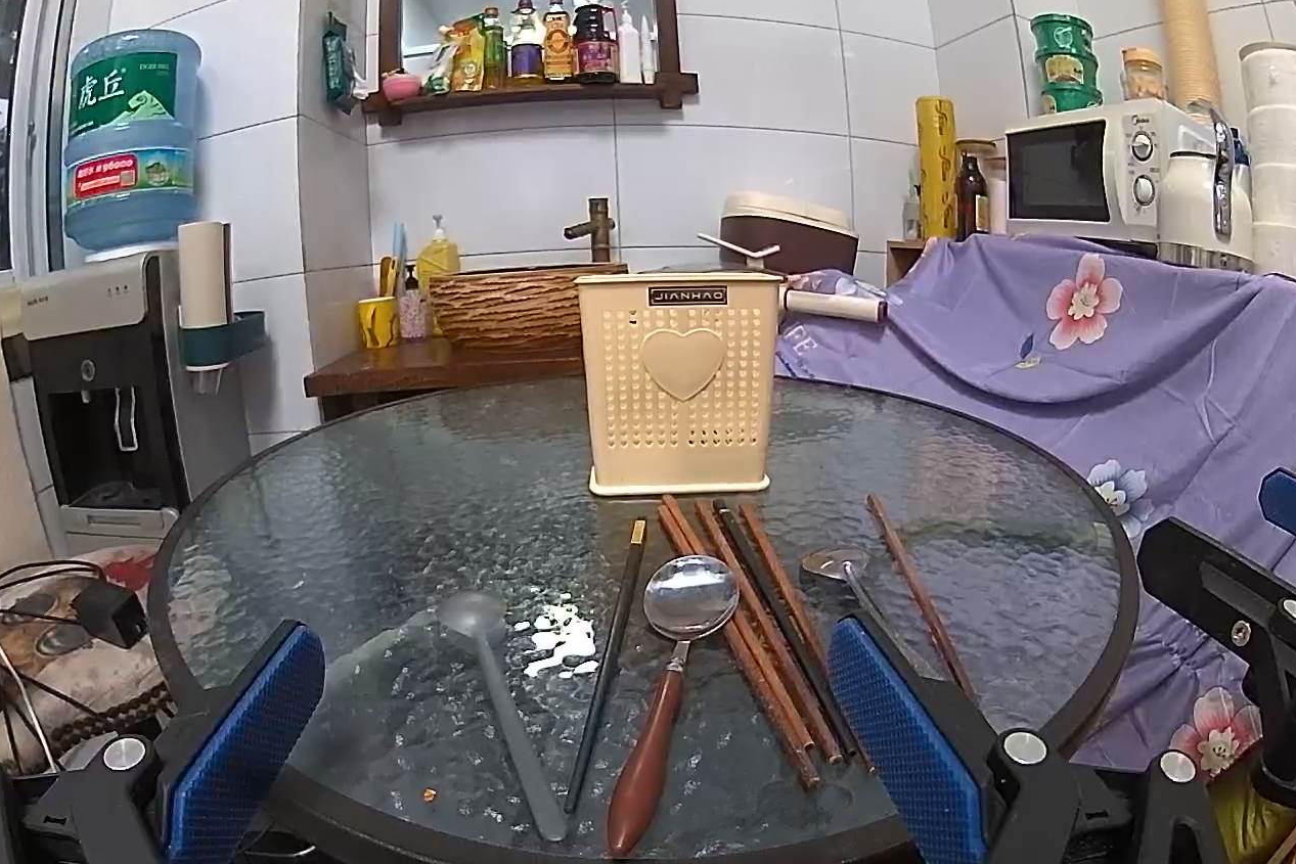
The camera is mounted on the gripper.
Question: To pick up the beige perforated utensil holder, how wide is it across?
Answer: 13.1 centimetres

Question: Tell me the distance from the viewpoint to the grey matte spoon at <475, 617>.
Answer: 31.2 centimetres

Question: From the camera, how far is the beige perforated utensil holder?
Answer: 41.9 centimetres

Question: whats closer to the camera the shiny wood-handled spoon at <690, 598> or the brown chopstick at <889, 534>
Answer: the shiny wood-handled spoon

